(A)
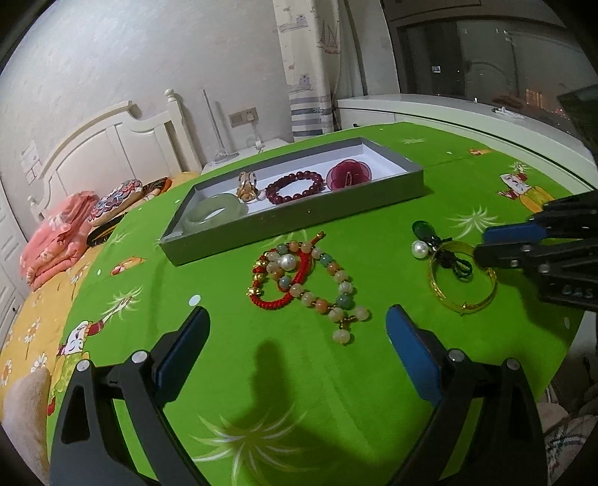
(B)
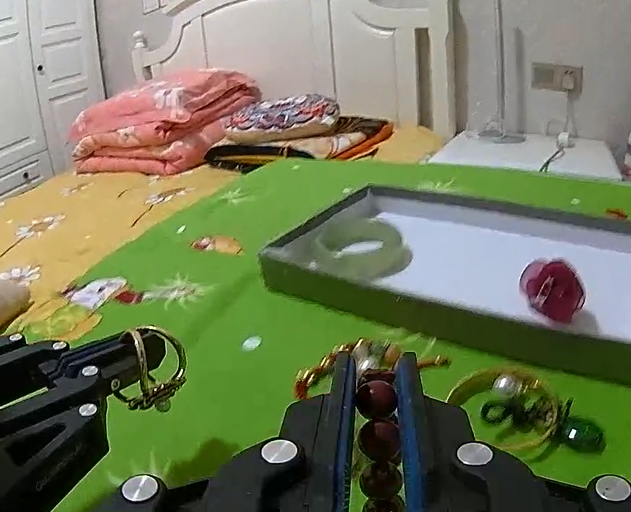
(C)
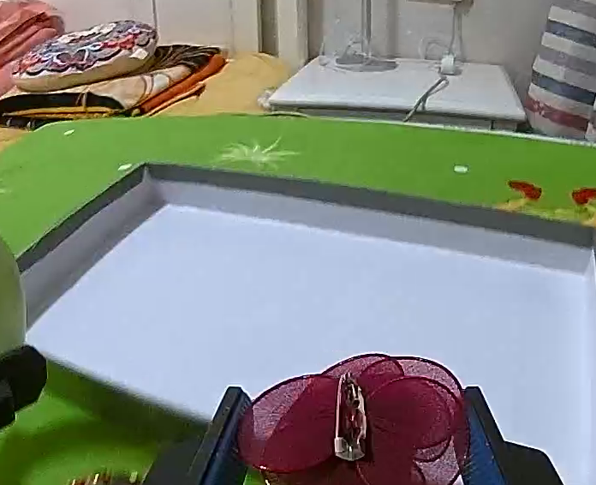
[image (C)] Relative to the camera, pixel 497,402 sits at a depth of 20.0cm.
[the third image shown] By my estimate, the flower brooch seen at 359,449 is 9.4cm from the camera.
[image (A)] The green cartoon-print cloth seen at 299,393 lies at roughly 11.0cm from the camera.
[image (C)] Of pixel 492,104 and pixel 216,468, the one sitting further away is pixel 492,104.
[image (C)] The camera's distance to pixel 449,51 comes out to 130.3cm.
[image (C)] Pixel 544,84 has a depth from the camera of 99.3cm.
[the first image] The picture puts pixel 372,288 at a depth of 15.6cm.
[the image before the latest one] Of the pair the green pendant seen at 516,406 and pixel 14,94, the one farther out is pixel 14,94.
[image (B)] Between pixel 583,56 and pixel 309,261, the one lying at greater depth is pixel 583,56.
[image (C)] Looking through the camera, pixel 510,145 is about 42.4cm away.
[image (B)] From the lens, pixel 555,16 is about 112.4cm away.
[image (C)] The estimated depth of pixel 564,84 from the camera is 94.4cm.
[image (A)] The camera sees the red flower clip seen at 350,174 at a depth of 23.4cm.
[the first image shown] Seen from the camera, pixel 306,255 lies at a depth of 19.2cm.
